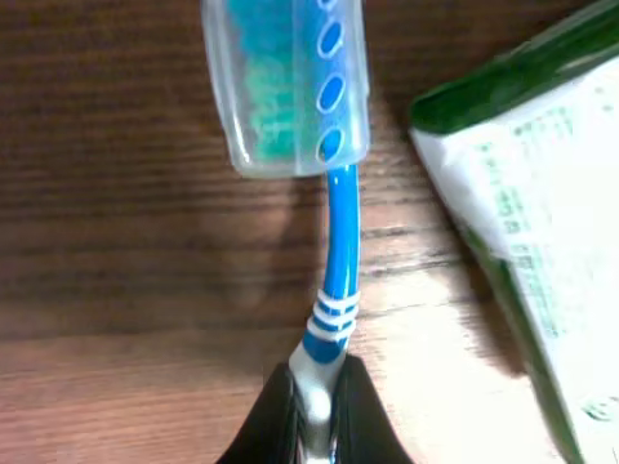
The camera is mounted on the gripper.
From where the picture was taken, point column 181, row 88 is about 3.0 inches away.
Looking through the camera, point column 141, row 148 is about 3.2 inches away.
Point column 328, row 208 appears at a camera distance of 3.5 inches.
